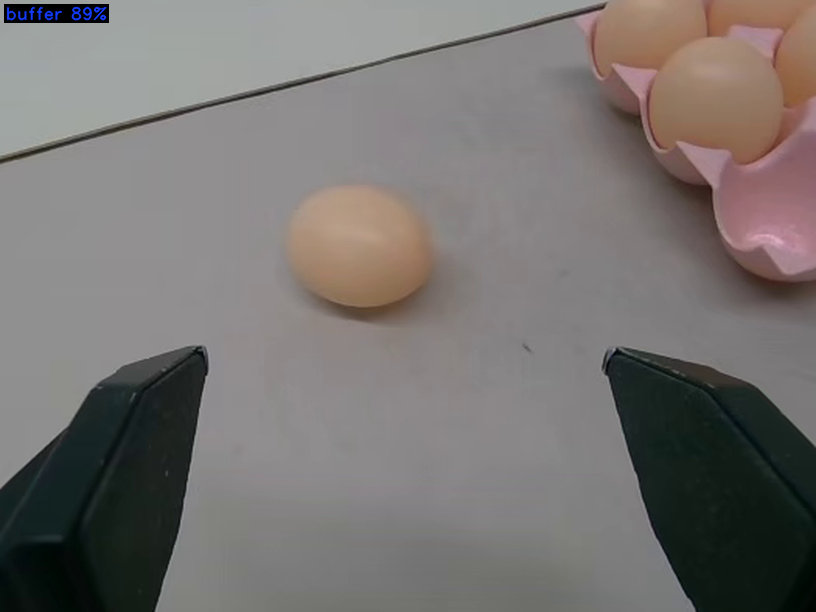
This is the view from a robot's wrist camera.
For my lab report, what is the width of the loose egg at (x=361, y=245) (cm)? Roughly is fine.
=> That'd be about 5 centimeters.
